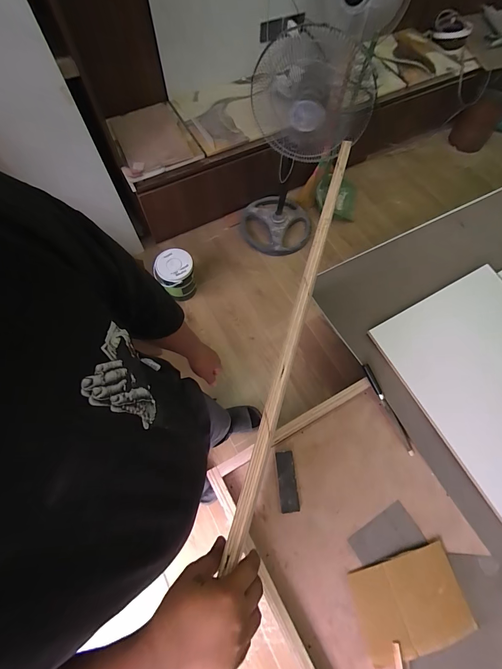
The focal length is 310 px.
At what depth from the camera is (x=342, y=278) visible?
3.972ft

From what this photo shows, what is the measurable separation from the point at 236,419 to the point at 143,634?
40.46 inches

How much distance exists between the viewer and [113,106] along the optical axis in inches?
58.49

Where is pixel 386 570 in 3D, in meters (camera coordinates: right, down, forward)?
(0.377, 0.658, 0.851)

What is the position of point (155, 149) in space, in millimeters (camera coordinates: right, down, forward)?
(-439, -851, 1405)

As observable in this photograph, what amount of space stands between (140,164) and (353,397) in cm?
126.7

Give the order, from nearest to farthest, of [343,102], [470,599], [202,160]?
[470,599]
[202,160]
[343,102]

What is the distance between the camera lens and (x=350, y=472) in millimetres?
980

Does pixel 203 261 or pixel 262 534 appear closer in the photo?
pixel 262 534

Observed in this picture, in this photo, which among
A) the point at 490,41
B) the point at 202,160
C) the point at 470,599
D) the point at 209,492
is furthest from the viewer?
the point at 490,41

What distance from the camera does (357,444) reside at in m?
1.009

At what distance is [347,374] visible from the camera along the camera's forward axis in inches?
58.80

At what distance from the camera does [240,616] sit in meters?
0.320

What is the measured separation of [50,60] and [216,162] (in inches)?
26.22

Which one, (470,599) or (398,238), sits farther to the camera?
(398,238)

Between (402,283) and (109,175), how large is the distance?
48.54 inches

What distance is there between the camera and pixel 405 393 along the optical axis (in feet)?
3.441

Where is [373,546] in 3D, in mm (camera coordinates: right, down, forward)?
(354, 612, 882)

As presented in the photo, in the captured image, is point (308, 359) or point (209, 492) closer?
point (209, 492)

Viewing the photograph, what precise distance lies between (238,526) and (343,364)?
1226mm

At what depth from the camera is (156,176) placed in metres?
1.331

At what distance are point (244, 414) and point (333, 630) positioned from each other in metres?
0.725

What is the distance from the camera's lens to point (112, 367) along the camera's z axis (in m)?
0.244
